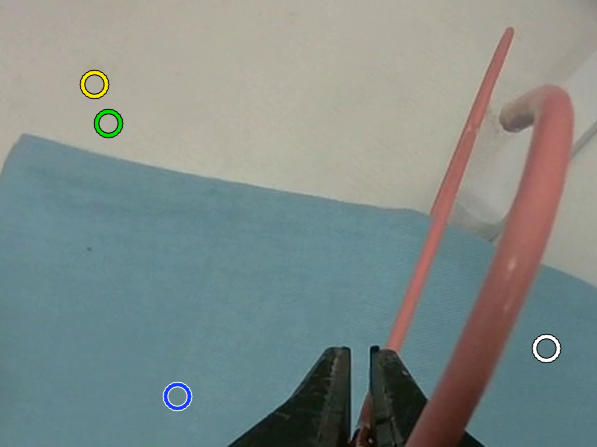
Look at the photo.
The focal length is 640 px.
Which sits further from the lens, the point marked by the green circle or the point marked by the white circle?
the point marked by the green circle
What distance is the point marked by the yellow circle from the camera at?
39.7 centimeters
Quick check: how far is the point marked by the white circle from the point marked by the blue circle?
19.3 centimeters
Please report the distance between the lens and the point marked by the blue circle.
32.6 centimeters
